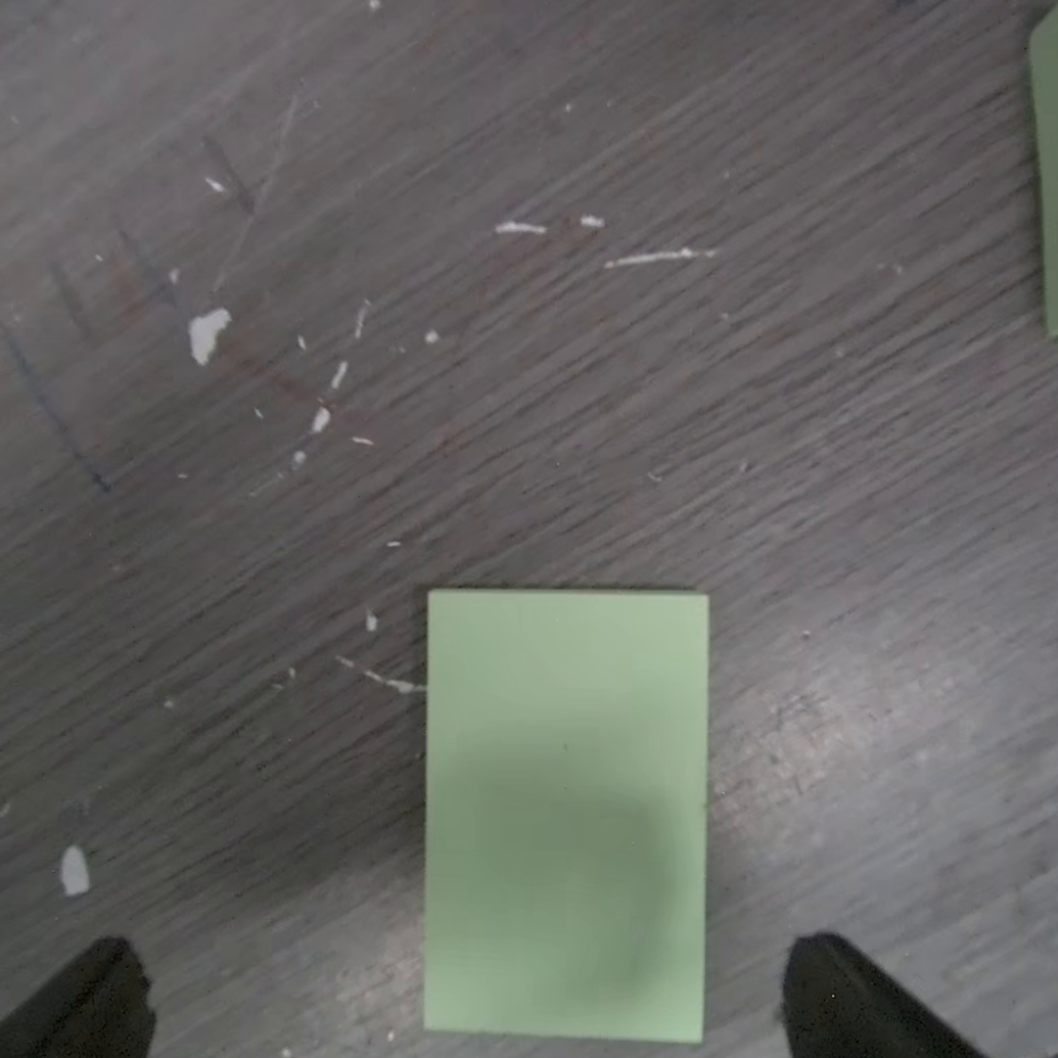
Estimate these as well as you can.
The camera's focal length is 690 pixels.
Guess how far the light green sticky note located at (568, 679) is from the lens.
13.1 cm
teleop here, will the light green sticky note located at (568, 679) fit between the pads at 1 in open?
no
